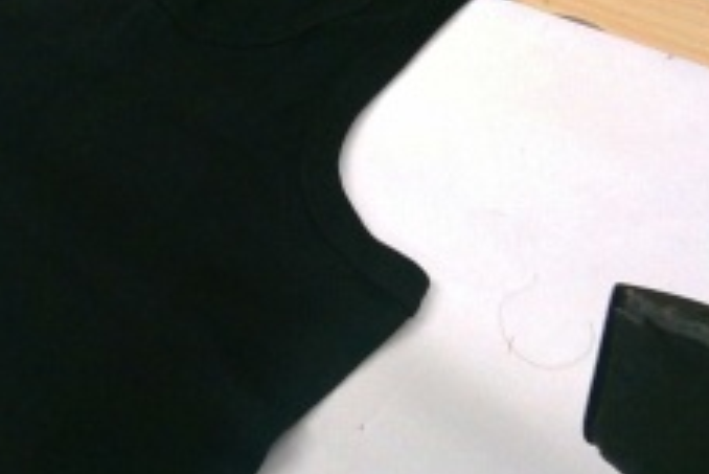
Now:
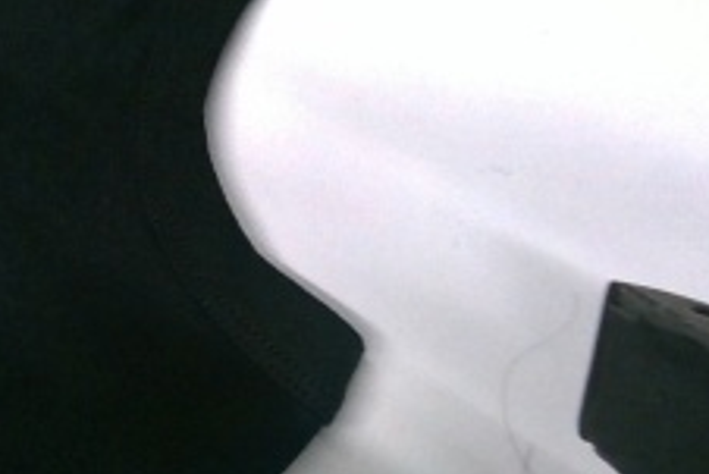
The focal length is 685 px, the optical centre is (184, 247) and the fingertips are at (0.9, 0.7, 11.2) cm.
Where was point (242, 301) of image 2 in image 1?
[365, 256]
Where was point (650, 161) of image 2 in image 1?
[580, 214]
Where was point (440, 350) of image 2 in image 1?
[465, 291]
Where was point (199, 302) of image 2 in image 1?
[341, 255]
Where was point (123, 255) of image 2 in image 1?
[296, 230]
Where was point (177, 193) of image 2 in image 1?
[326, 202]
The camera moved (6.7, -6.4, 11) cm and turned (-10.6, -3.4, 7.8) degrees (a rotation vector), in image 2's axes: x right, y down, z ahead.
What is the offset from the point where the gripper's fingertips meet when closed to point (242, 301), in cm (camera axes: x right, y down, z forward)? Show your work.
Match in image 1: (365, 256)
Lens distortion: small
Corrected for the turn = (365, 256) rotated by (10.6, 3.4, -7.8) degrees = (404, 99)
Shift in y = 99 − 301 = -202 px
Pixels from centre = 99 − 247 = -148 px
Depth = (focal length × move down − pixels from centre × move ahead) / shift = (685 × (-6.4) − (-148) × 11) / (-202) = (-4384 − (-1628)) / (-202) = -2756 / (-202) = 13.6 cm
Right of the camera = (x − centre x) × depth / focal length = (242 − 184) × 13.6 / 685 = 1.2 cm
Down from the camera = (y − centre y) × depth / focal length = (301 − 247) × 13.6 / 685 = 1.1 cm
Offset = (right, down, depth) − fingertips = (1.2, 1.1, 13.6) − (0.9, 0.7, 11.2) = (0.3, 0.4, 2.4) cm
Between the fingers? no
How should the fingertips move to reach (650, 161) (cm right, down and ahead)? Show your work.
Match in image 1: (580, 214)
Lens distortion: small
Corrected for the turn = (580, 214) rotated by (10.6, 3.4, -7.8) degrees = (634, 20)
Shift in y = 20 − 161 = -141 px
Pixels from centre = 20 − 247 = -227 px
Depth = (focal length × move down − pixels from centre × move ahead) / shift = (685 × (-6.4) − (-227) × 11) / (-141) = (-4384 − (-2497)) / (-141) = -1887 / (-141) = 13.4 cm
Right of the camera ≈ 9.3 cm
Down from the camera ≈ -1.7 cm
Offset = (right, down, depth) − fingertips = (9.3, -1.7, 13.4) − (0.9, 0.7, 11.2) = (8.4, -2.4, 2.2) cm
Between the fingers? no
